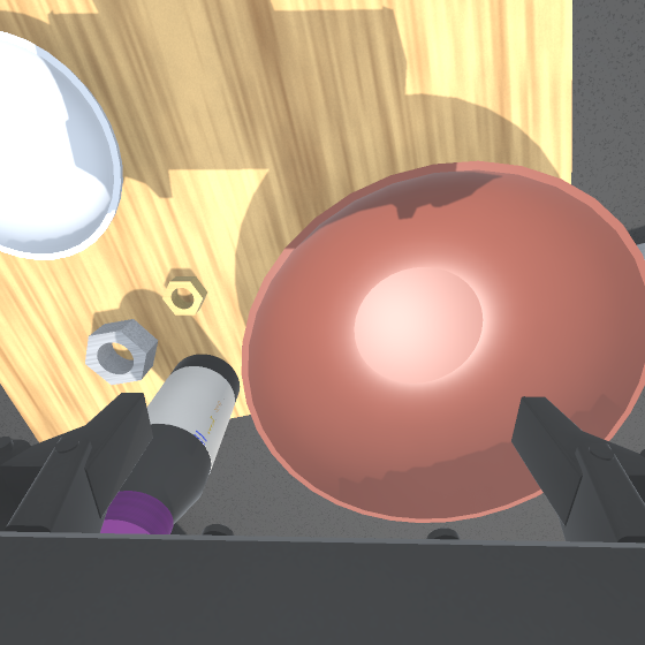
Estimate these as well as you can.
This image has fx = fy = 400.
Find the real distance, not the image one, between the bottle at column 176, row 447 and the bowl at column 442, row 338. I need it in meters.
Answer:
0.152 meters.
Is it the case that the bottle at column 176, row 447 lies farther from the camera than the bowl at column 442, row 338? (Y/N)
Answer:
N.
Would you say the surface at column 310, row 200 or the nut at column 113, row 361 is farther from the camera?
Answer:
The nut at column 113, row 361.
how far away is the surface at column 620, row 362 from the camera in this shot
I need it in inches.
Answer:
7.3 inches.
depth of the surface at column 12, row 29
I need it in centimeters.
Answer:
17.7 centimeters.
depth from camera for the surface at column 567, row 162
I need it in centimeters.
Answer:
19.6 centimeters.
